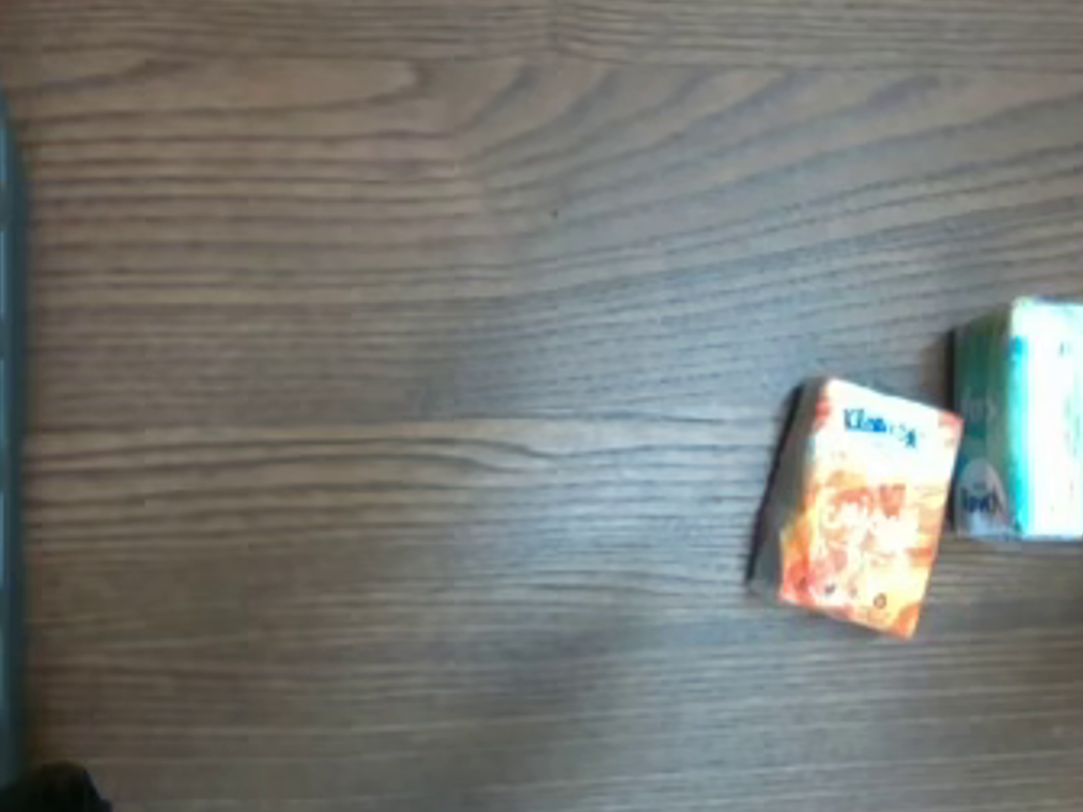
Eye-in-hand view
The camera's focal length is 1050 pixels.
1. Could the gripper sweep through the whole right half of the photo and hit the orange box at 865,472?
yes
2. A hand reaching in from which edge of the photo is more likely to knock the teal packet at 1029,343, left or right?
right
